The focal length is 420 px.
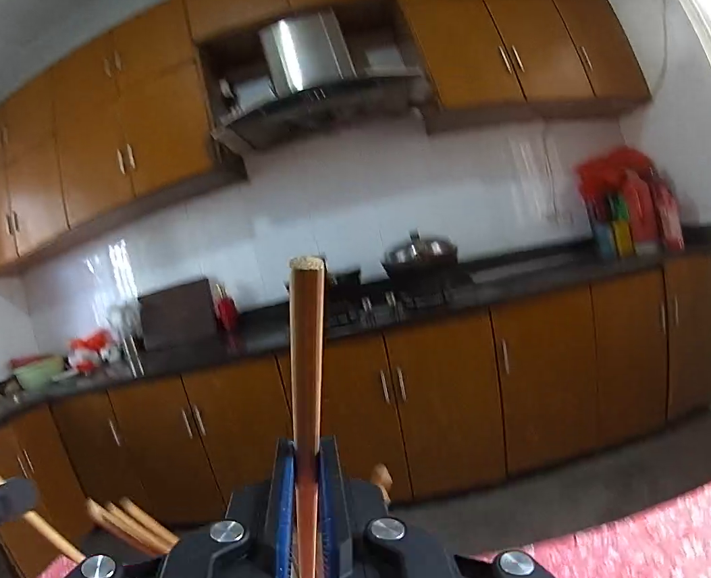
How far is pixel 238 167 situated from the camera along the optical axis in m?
1.800

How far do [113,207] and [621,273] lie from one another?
6.790 ft

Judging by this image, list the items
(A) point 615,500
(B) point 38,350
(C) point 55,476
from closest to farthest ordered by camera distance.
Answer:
(A) point 615,500, (C) point 55,476, (B) point 38,350

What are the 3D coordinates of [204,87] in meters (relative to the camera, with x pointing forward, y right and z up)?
(1.546, -0.603, 0.878)

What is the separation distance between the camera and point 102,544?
53.83 inches

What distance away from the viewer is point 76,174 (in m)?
1.576

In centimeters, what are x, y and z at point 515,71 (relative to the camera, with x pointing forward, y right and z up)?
(148.2, 68.1, 91.9)

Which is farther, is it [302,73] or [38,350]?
[38,350]

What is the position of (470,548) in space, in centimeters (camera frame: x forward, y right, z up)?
(115.0, 40.7, -83.5)

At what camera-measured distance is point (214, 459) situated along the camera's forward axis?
1445 millimetres

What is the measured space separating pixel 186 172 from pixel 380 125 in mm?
911

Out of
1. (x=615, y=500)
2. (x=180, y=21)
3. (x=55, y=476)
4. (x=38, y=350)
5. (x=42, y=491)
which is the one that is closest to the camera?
(x=615, y=500)

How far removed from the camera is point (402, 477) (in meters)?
1.440

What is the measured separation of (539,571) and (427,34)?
182.9cm

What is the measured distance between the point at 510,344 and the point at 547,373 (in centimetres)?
19.3

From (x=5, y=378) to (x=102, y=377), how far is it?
86.5cm

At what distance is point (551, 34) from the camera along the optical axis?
1455mm

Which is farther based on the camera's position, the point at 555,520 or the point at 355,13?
the point at 355,13

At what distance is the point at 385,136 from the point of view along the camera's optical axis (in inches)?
74.37

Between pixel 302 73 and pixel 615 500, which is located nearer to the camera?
pixel 615 500

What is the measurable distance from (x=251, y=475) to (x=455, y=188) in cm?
153.6

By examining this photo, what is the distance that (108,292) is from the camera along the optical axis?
2004mm

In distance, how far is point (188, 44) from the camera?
1.510 metres
